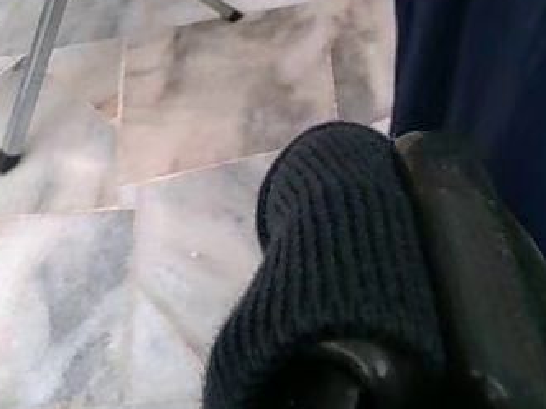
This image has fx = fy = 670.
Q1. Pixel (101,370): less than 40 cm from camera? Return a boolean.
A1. False

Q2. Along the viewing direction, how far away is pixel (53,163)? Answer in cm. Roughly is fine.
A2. 100 cm.

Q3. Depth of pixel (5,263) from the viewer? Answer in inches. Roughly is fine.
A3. 36 in.

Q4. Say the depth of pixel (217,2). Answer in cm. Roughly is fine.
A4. 112 cm.

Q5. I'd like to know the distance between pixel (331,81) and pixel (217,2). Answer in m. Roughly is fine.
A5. 0.24 m.

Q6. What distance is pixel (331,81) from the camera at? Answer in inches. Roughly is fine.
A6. 43 in.

